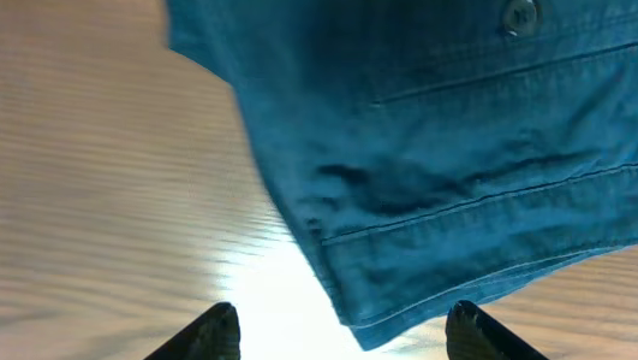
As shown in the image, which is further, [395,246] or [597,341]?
[597,341]

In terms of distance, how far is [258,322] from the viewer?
0.228 m

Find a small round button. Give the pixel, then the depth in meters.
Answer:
(520, 16), 0.176 meters

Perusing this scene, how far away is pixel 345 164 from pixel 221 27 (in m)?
0.088

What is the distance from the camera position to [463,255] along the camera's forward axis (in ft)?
0.641

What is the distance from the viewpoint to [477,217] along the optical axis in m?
0.191

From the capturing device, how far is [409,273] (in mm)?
199

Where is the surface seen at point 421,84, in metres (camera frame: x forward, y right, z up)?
(0.185, 0.049, 0.046)

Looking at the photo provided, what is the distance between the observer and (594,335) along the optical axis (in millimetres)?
218

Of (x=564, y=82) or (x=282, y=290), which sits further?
(x=282, y=290)

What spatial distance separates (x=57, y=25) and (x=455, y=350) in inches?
9.00

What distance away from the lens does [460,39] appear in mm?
180

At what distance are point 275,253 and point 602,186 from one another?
17.5cm

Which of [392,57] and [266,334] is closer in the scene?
[392,57]

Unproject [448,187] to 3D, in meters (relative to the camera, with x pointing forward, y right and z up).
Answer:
(0.191, 0.065, -0.004)

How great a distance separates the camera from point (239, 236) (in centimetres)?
21.8

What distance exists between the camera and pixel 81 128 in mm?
211

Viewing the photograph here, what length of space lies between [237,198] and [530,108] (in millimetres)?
156
